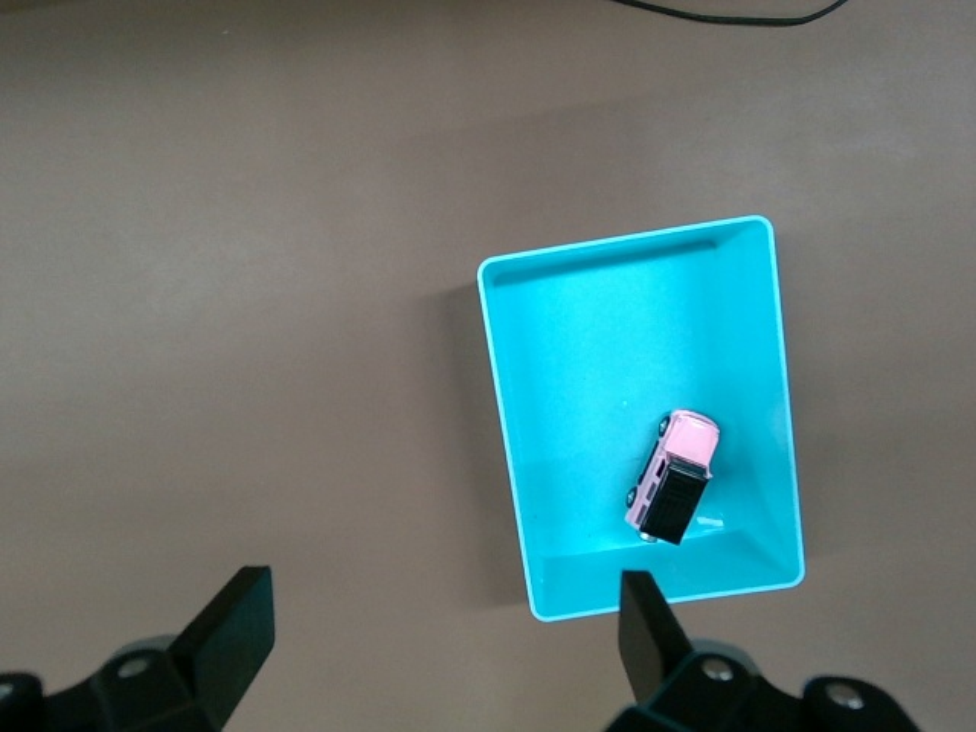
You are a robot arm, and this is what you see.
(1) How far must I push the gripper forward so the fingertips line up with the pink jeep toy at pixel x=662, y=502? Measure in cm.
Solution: 37.1 cm
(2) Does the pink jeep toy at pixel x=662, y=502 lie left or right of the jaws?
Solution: right
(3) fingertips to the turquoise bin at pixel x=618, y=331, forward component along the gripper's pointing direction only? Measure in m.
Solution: 0.423 m
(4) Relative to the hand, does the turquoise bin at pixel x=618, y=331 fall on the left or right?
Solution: right
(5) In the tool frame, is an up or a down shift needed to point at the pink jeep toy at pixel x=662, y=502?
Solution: down
